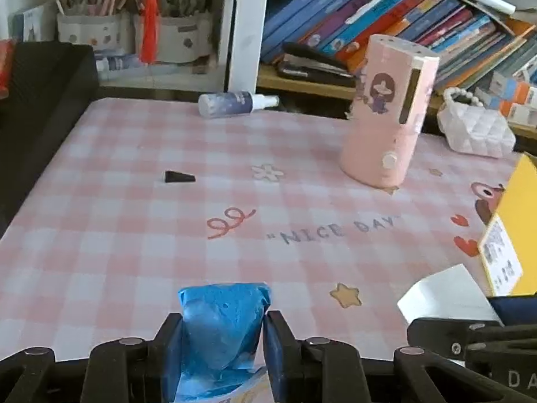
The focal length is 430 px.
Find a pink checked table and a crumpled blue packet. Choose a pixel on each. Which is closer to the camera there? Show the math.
Pink checked table: at (168, 236), depth ≈ 37.9 cm
Crumpled blue packet: at (221, 333), depth ≈ 13.9 cm
Compare the depths: 13.9 < 37.9
Answer: crumpled blue packet
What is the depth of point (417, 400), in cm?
7.2
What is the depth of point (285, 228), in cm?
40.6
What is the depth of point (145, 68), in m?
0.696
